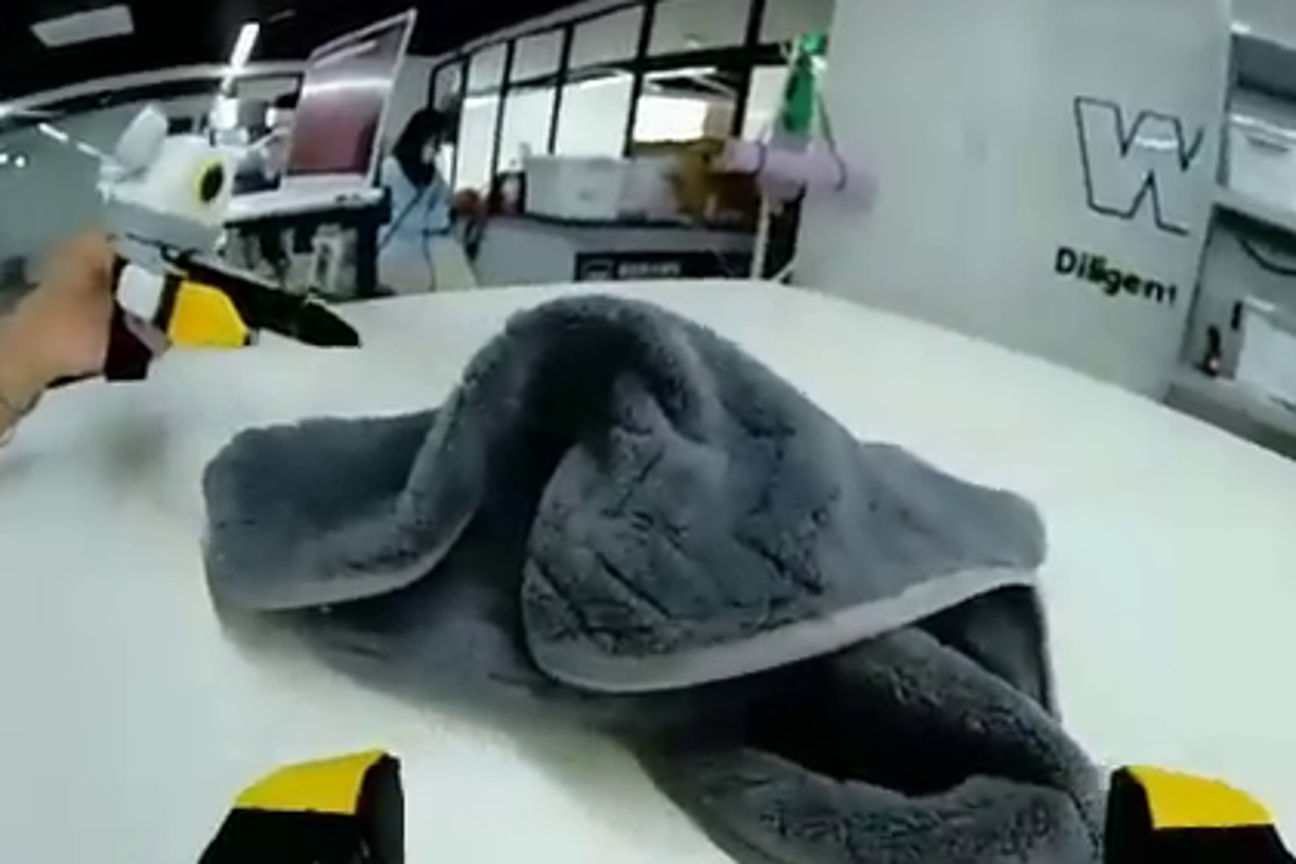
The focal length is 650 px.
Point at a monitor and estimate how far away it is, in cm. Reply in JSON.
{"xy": [350, 75], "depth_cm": 65.8}
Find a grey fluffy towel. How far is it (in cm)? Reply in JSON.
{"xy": [631, 538], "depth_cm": 15.8}
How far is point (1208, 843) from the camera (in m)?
0.062
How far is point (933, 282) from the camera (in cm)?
256.0
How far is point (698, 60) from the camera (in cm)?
368.1
